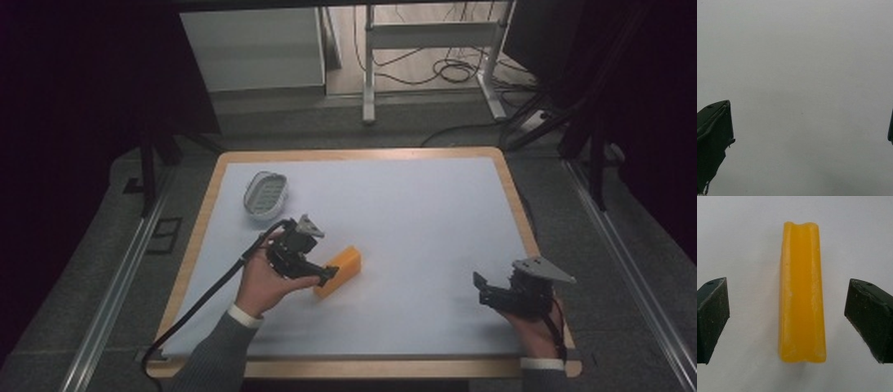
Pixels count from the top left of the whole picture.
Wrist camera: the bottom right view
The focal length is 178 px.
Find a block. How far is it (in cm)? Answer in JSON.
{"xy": [801, 294], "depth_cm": 12.5}
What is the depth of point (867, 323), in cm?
8.8
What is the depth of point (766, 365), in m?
0.17
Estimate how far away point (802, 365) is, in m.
0.17
